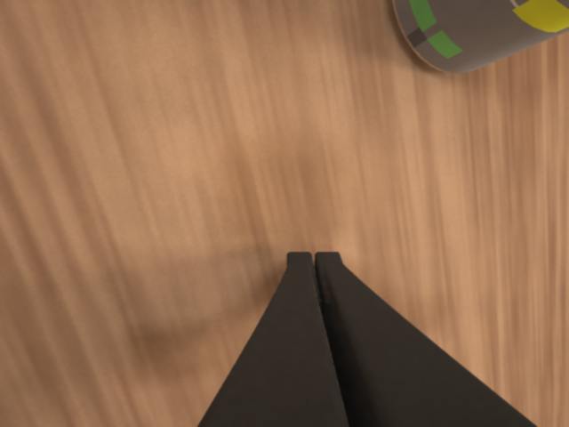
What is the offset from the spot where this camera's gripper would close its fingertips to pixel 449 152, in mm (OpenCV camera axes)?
(56, -45, 16)

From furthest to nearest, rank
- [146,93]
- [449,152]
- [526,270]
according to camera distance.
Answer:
1. [526,270]
2. [449,152]
3. [146,93]

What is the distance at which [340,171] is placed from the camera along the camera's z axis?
9.2 cm

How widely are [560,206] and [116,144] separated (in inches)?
7.31

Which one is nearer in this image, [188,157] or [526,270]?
[188,157]

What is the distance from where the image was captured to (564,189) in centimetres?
12.3

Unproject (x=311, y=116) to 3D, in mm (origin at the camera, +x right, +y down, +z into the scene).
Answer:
(9, -32, 87)

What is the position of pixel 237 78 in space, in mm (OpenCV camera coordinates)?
(-14, -41, 79)

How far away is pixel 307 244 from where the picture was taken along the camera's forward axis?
0.303 ft

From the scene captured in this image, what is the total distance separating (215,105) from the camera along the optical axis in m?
0.078

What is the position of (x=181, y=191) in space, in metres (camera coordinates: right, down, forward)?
(-0.031, -0.007, 0.079)

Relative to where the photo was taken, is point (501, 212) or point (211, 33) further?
point (501, 212)

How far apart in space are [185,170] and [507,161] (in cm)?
12.9

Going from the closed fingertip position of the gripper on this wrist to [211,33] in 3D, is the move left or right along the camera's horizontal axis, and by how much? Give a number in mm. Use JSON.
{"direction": "left", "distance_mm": 30}

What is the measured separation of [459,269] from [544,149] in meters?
0.067

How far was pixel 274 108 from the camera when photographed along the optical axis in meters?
0.083

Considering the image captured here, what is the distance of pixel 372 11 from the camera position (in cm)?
8.7

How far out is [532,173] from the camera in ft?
0.382

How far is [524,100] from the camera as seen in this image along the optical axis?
0.360ft

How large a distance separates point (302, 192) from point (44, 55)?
0.078 meters

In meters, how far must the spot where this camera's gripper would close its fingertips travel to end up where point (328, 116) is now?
0.054

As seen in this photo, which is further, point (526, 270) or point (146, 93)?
point (526, 270)

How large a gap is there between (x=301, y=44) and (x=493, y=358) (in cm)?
16.1

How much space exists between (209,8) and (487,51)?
0.271 feet

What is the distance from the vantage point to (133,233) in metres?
0.077

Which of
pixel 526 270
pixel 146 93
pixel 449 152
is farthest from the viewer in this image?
pixel 526 270
